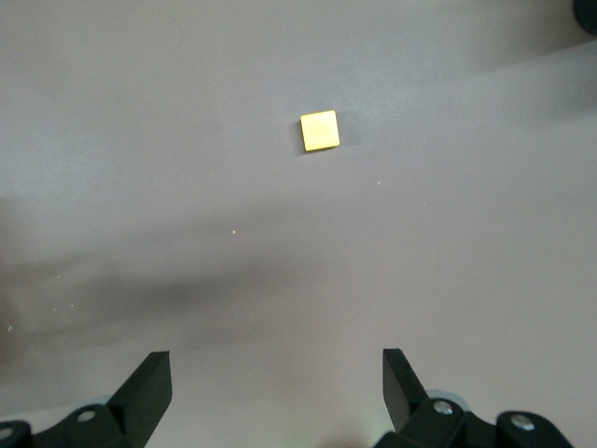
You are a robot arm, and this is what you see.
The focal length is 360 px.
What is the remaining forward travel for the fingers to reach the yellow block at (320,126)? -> 37.3cm in the pointing direction.
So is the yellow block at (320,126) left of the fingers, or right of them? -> I'm going with right.
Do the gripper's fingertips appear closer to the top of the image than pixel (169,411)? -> Yes.
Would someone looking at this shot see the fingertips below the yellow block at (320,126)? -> Yes.
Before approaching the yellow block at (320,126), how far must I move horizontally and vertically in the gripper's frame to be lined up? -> It's 4.2cm to the right and 15.9cm up in the gripper's frame.
